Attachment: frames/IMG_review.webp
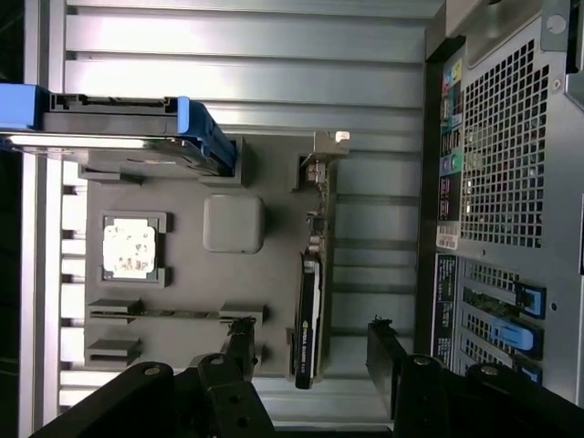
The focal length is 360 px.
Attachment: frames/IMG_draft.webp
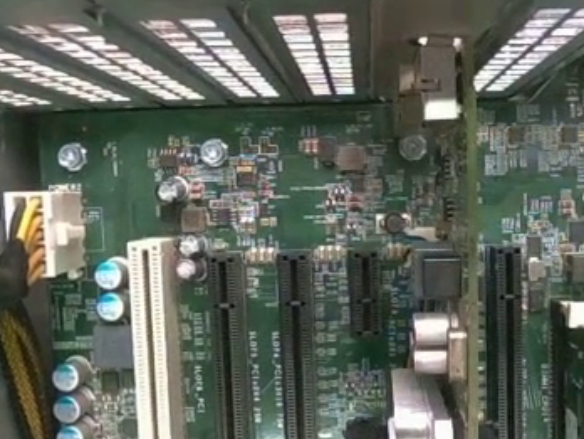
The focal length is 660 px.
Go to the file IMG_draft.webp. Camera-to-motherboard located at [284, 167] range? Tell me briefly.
About 198 millimetres.
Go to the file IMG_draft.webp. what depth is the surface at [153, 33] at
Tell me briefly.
Maybe 112 millimetres.
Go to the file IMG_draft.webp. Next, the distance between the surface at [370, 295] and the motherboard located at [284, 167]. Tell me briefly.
It's about 45 millimetres.
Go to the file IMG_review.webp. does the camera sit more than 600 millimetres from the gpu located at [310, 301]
no
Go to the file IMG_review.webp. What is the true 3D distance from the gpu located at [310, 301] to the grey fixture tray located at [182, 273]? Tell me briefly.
They're about 132 millimetres apart.
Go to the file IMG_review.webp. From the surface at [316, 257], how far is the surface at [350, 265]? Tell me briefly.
Estimated: 85 millimetres.
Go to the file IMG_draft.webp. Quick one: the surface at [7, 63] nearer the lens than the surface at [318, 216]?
yes
